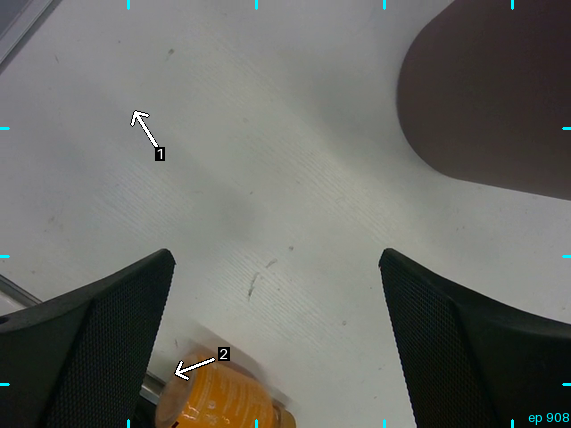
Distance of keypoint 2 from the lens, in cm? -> 29.6
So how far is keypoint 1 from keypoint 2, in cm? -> 22.1
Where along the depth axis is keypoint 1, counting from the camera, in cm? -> 28.1
